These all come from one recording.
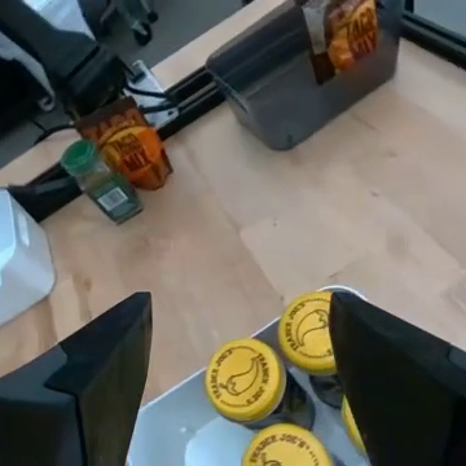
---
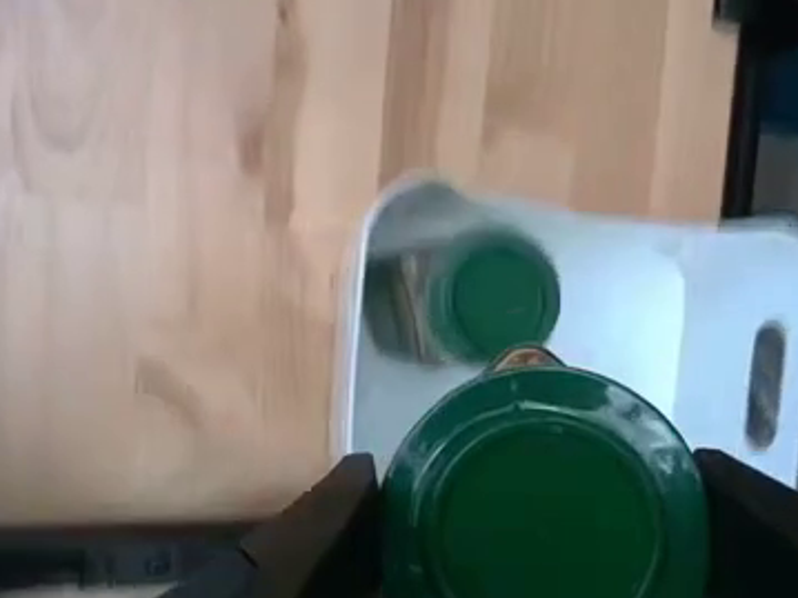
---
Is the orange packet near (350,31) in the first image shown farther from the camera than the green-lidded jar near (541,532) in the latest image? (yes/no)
yes
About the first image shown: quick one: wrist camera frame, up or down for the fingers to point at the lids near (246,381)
down
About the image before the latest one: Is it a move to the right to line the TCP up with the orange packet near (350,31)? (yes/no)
yes
